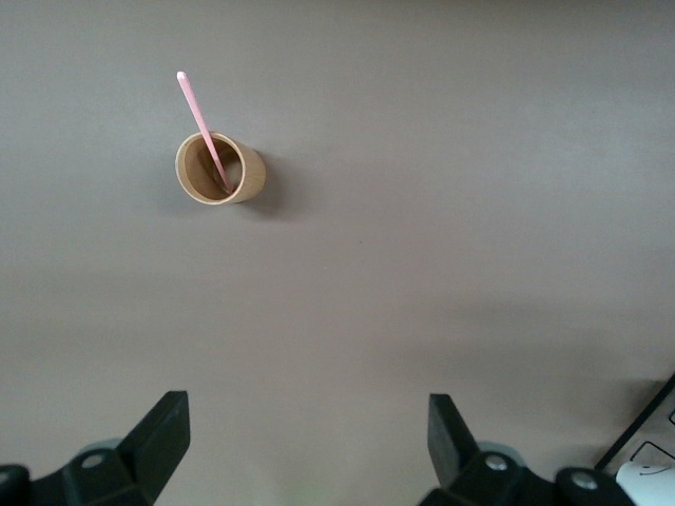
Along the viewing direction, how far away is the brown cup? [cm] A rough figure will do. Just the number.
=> 50
